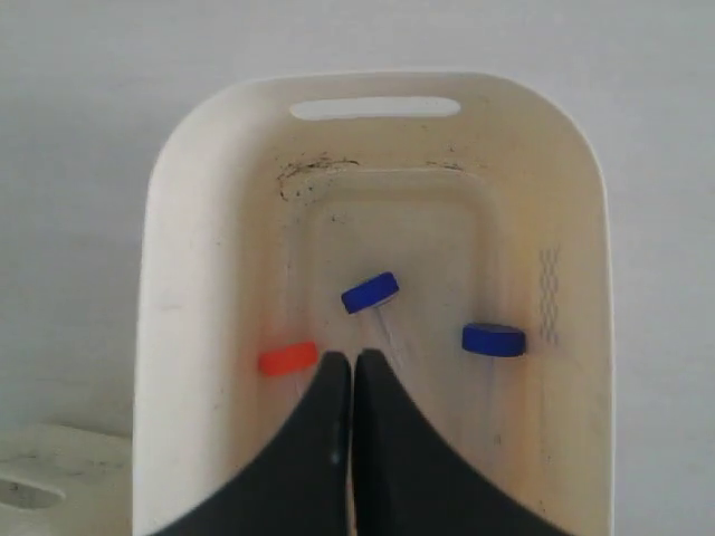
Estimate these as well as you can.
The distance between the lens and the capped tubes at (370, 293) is 323 millimetres.
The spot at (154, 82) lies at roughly 389 millimetres from the camera.
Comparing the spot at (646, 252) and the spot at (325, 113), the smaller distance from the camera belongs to the spot at (325, 113).
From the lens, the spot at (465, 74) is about 217 millimetres away.
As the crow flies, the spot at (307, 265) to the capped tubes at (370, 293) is 56 millimetres.
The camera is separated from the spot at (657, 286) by 327 millimetres.
